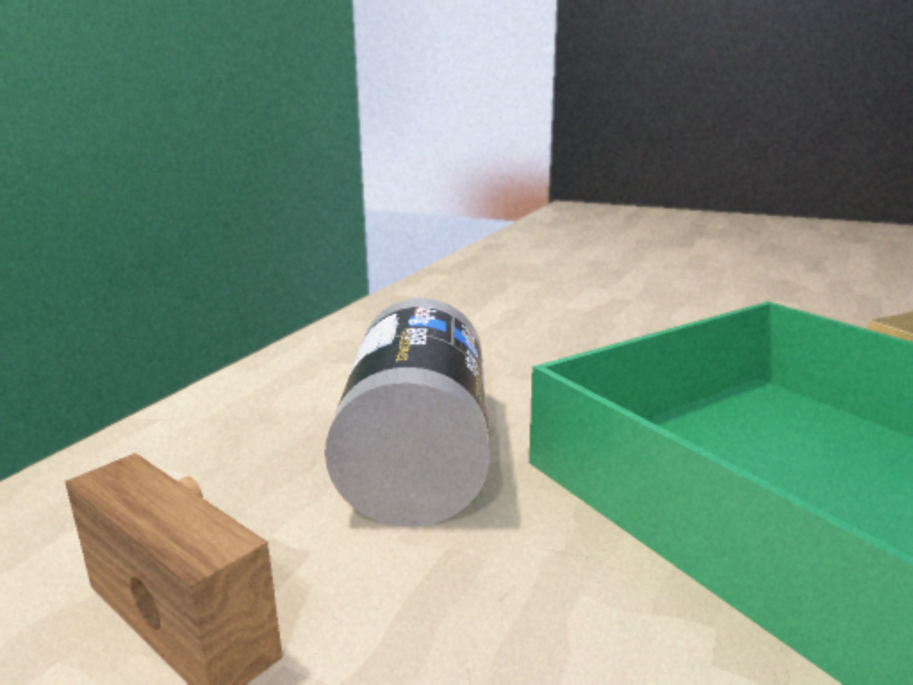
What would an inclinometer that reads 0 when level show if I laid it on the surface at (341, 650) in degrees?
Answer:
0°.
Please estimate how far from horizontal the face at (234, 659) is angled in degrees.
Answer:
90°.
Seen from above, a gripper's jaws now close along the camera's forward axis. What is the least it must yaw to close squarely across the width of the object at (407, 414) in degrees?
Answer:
90°.
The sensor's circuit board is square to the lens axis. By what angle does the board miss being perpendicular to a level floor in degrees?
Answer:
21°.
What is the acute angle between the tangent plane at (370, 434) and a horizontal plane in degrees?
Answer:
90°.
